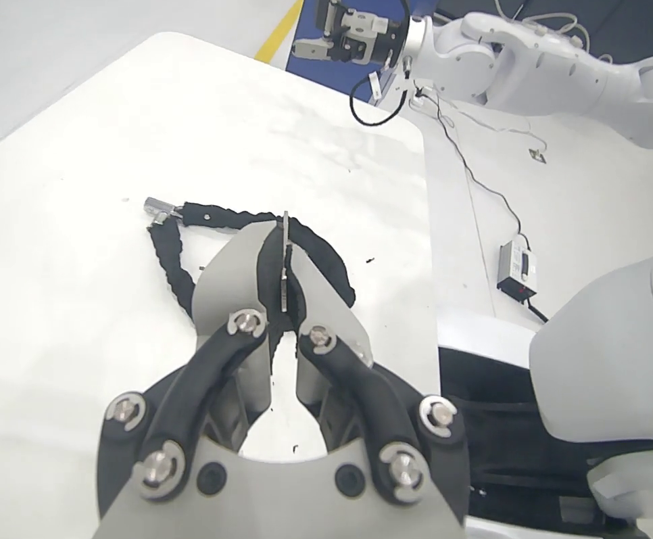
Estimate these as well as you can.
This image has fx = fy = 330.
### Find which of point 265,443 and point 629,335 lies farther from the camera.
That would be point 629,335.

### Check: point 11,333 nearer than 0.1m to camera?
no

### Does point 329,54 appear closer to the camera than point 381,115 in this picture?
yes

